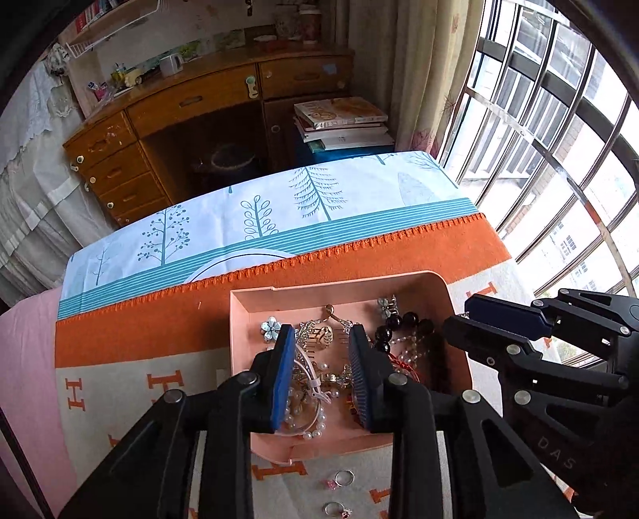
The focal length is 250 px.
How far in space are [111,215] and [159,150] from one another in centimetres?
41.2

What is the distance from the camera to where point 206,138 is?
0.99 metres

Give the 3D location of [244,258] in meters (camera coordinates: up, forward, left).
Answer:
(0.013, 0.256, 0.079)

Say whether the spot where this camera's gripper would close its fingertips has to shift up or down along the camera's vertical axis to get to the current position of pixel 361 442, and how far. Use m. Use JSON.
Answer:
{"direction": "down", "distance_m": 0.093}

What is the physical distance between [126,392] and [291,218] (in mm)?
276

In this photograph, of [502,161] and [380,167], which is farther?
[502,161]

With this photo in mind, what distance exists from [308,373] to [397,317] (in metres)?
0.09

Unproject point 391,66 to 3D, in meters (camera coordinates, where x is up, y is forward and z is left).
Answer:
(0.620, 0.526, -0.224)

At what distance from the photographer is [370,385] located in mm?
75

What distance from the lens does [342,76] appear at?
683 mm

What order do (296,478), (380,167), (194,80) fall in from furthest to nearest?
(194,80)
(380,167)
(296,478)

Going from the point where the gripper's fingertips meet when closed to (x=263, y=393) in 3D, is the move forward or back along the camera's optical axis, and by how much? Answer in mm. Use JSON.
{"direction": "back", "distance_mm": 57}

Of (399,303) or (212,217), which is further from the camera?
(212,217)

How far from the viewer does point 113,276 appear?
0.803 ft

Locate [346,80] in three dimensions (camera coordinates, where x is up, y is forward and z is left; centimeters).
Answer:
(69.9, 70.1, -10.3)

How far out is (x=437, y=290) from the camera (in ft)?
0.63

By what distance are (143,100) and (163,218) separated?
2.207ft

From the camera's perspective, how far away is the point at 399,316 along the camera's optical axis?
20.7cm

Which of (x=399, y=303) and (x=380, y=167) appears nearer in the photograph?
(x=399, y=303)

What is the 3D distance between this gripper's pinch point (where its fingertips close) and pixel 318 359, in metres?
0.08

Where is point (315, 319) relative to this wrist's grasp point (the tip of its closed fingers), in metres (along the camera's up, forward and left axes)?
(-0.009, 0.088, 0.002)

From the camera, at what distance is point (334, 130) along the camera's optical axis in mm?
614

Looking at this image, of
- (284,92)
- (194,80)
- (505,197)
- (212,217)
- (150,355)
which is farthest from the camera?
(505,197)

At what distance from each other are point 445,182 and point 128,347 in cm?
47.1

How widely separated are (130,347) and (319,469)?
22.7 cm

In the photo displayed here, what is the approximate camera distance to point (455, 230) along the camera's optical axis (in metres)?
0.27

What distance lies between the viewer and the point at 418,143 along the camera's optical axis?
0.53 m
